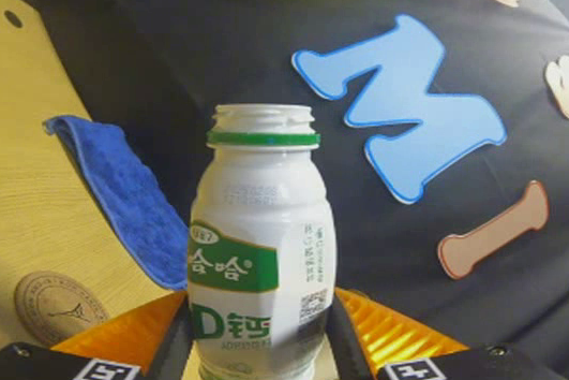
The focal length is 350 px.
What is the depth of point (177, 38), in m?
0.63
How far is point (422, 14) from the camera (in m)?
0.57
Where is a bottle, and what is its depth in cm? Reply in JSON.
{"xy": [263, 240], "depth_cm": 11.4}
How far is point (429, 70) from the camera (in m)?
0.56
